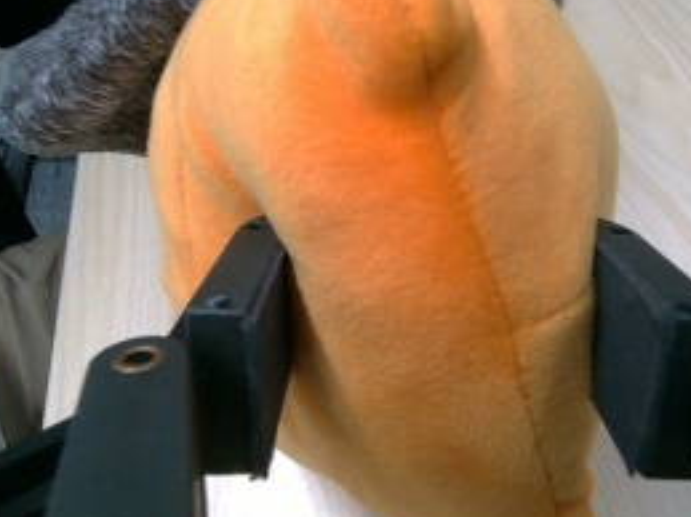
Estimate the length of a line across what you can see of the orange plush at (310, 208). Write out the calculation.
Physical size ≈ 7.7 cm
Endpoints: (157, 198), (593, 228)
Apparent size = √((593 − 157)² + (228 − 198)²) = 437 px
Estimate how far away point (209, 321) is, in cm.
7.0
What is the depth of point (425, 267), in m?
0.077
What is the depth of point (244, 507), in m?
0.161
